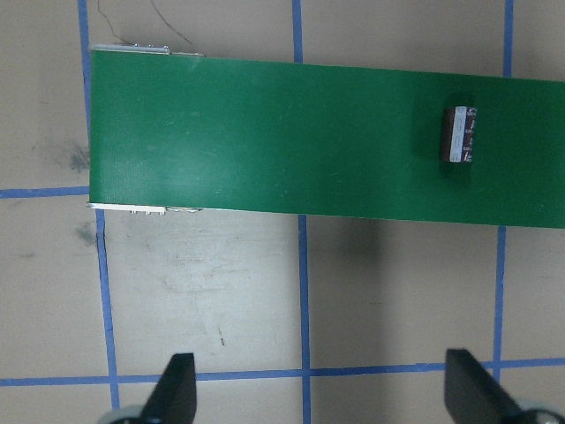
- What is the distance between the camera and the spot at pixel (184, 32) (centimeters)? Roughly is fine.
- The spot at pixel (184, 32) has a depth from the camera of 47 centimeters.
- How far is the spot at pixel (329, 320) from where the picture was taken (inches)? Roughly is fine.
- The camera sees the spot at pixel (329, 320) at a depth of 20 inches.
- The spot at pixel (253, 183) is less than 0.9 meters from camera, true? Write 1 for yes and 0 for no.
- 1
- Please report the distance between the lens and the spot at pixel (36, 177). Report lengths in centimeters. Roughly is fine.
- The camera sees the spot at pixel (36, 177) at a depth of 48 centimeters.
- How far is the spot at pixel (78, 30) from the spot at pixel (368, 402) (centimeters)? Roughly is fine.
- The distance separating the spot at pixel (78, 30) and the spot at pixel (368, 402) is roughly 57 centimeters.
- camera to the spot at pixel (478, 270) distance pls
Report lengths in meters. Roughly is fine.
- The depth of the spot at pixel (478, 270) is 0.50 meters.
